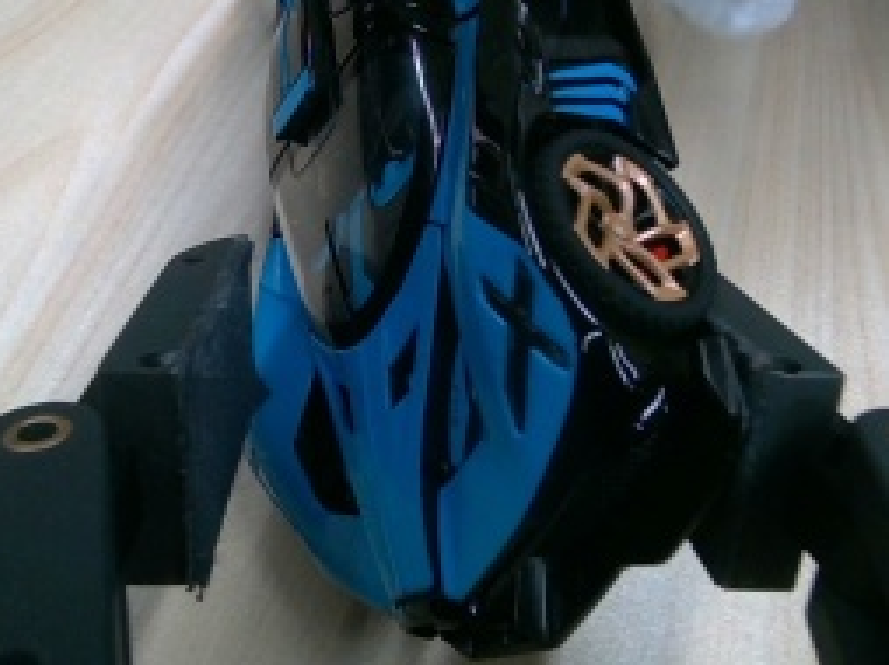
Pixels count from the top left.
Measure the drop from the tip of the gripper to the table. ~0.022 metres
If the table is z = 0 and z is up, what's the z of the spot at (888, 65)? ~0.000 metres
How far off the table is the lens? ~0.120 metres
